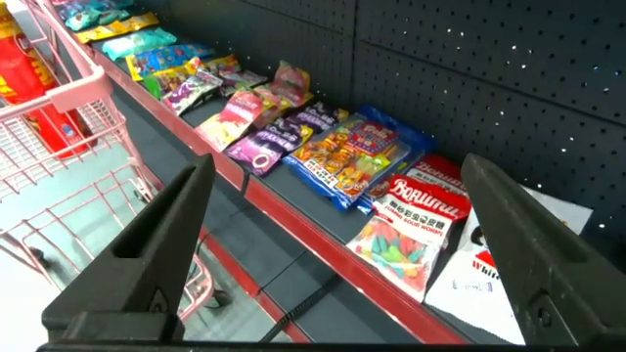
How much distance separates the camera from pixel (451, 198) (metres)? About 0.483 m from the camera.
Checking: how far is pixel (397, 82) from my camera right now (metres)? 0.608 m, roughly.
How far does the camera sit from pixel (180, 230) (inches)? Its depth is about 3.8 in.
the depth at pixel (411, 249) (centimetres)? Depth: 44.0 cm.
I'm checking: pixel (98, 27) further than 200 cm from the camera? no
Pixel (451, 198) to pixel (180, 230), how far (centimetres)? Looks like 45.9 cm.
